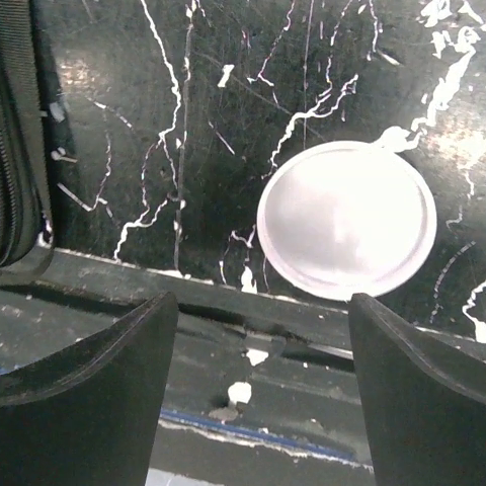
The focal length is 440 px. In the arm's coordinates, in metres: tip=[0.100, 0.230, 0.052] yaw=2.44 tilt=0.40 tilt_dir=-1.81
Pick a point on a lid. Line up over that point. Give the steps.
Lid: at (345, 210)
Spot straight below the gripper: (280, 253)
Gap right in the image ≈ 0.024 m
Gap up in the image ≈ 0.021 m
Image right, in the arm's axes = (cos(yaw), sin(yaw)) = (cos(2.44), sin(2.44)) = (-0.764, 0.645)
Image up, in the arm's axes = (-sin(yaw), cos(yaw)) = (-0.645, -0.764)
Move = gap right × image right + gap up × image up = 0.024 × (-0.764, 0.645) + 0.021 × (-0.645, -0.764) = (-0.032, -0.001) m
Target = tip + move = (0.100, 0.230) + (-0.032, -0.001) = (0.068, 0.229) m
Distance to move = √((-0.032)² + (-0.001)²) = 0.032 m
Already lined up (within 0.02 m)? 0.032 ≥ 0.02, so no
